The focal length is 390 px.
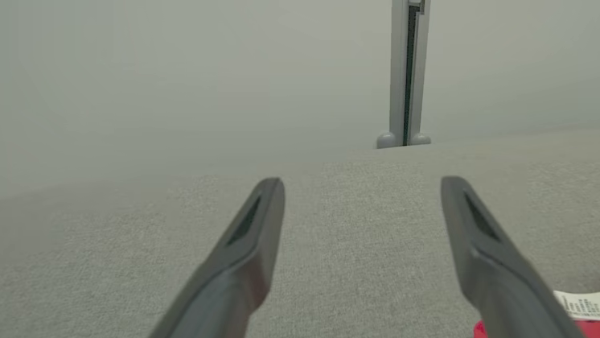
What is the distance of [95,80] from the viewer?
732 millimetres

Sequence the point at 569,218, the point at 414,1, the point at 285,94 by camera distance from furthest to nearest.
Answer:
the point at 285,94, the point at 414,1, the point at 569,218

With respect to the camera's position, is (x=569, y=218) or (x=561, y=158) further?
(x=561, y=158)

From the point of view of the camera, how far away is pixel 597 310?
192mm

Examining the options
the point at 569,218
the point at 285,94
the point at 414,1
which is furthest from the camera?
the point at 285,94

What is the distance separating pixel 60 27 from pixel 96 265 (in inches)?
20.40

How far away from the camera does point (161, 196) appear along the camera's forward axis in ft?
1.381

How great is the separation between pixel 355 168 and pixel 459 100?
41.7cm

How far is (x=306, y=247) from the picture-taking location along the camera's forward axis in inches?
12.31

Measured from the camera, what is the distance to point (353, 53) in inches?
27.71

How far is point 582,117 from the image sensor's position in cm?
73.8

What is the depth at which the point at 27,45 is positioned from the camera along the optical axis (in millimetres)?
702

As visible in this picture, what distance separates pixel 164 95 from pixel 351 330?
2.016ft

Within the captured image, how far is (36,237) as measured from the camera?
1.264 ft

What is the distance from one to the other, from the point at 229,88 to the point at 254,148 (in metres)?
0.127

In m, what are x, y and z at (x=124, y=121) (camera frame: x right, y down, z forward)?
(-0.311, -0.086, 0.768)

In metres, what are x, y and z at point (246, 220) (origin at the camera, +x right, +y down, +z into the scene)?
(-0.012, 0.012, 0.092)

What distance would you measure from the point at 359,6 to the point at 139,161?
504mm

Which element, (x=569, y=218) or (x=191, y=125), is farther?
(x=191, y=125)

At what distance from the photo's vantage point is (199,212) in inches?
14.88

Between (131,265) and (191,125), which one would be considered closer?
(131,265)

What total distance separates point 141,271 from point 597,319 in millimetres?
304

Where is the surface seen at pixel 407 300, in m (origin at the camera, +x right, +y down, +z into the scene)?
(0.070, 0.087, 0.253)
